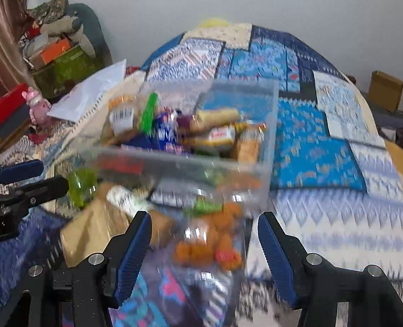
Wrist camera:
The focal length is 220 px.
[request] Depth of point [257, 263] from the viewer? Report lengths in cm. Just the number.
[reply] 18.7
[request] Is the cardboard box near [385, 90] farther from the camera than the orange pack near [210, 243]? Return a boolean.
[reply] True
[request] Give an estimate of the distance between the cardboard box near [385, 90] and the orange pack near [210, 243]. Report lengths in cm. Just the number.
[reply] 127.5
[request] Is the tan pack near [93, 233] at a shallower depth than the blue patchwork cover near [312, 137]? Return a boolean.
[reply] True
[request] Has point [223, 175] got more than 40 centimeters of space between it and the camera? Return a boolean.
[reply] False
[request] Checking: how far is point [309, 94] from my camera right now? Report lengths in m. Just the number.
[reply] 0.413
